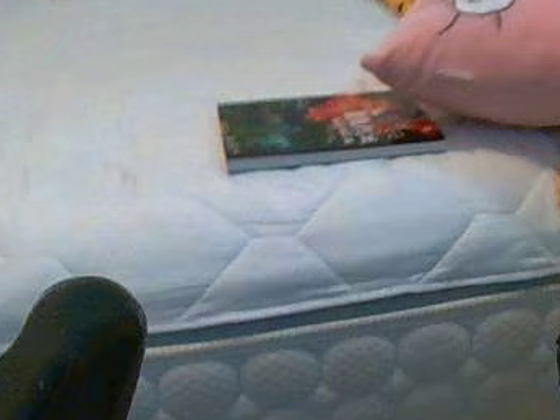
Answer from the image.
In the comparison between the surface at x=434, y=404 and the surface at x=125, y=338, the closer to the camera is the surface at x=125, y=338.
Out of the surface at x=20, y=294 and the surface at x=406, y=373, the one further from the camera is the surface at x=406, y=373.
The camera depth at the surface at x=296, y=378 is 53.3 cm.
The distance separating the surface at x=406, y=373 and the surface at x=296, y=378 is roughly 9.9 cm.
